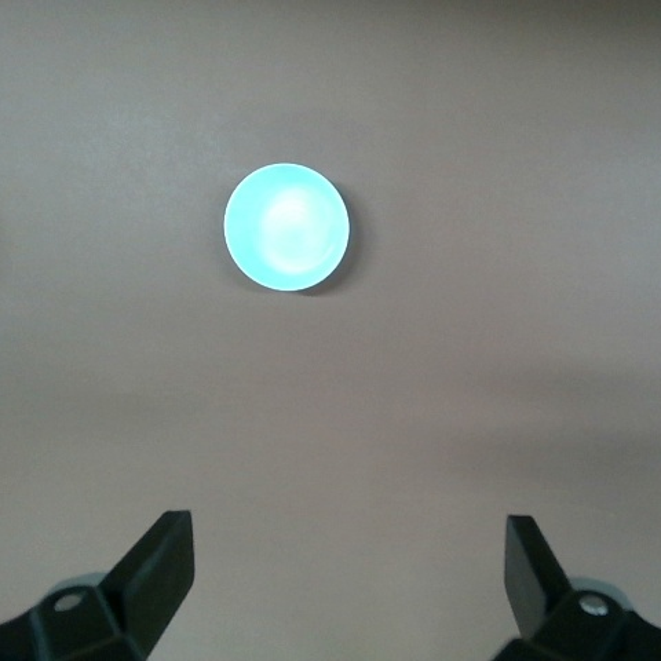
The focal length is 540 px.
The real-world width of the blue bowl is close to 12.4 centimeters.
By my estimate, the blue bowl is 54.1 centimeters from the camera.
